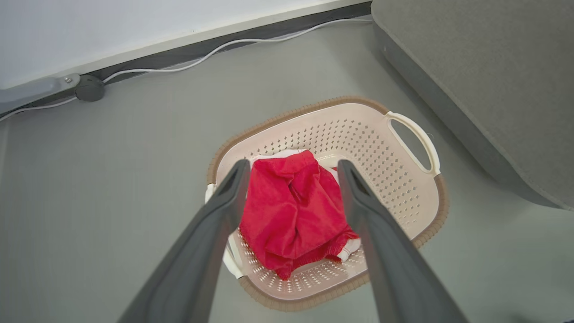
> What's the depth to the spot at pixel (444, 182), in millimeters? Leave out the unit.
267
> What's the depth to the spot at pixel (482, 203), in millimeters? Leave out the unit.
389
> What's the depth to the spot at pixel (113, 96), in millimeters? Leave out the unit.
473
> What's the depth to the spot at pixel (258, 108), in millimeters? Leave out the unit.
472
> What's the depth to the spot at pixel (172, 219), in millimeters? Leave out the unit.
370
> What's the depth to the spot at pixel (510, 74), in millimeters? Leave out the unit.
279
